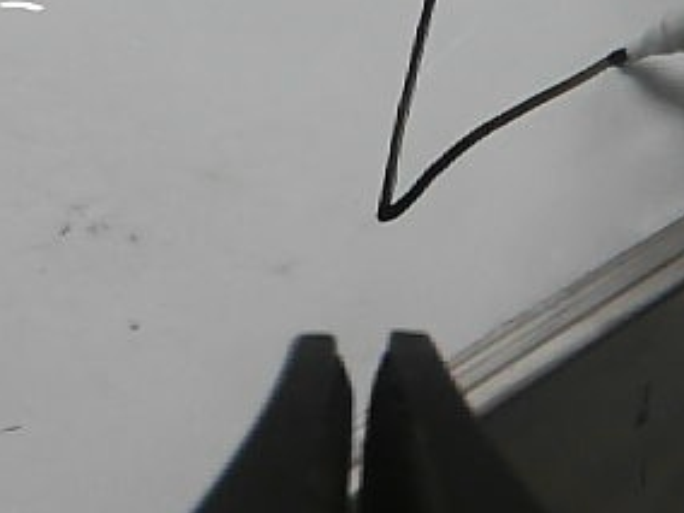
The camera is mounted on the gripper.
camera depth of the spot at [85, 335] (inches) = 13
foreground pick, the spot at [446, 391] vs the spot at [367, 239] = spot at [446, 391]
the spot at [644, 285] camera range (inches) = 16
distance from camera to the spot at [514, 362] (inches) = 15
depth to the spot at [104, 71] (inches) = 14
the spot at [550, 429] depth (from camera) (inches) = 19
